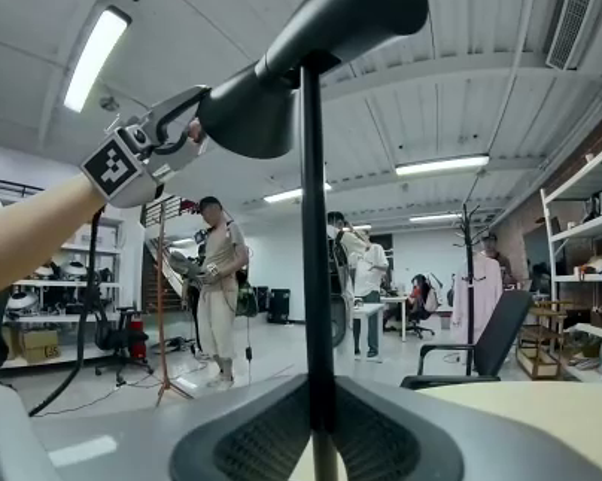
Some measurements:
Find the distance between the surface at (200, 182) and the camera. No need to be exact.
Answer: 4.0 metres.
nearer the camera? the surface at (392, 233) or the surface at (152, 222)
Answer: The surface at (392, 233).
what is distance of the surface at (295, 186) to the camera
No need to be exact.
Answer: 4.3 metres.
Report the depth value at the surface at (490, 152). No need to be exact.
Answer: 2.6 metres.
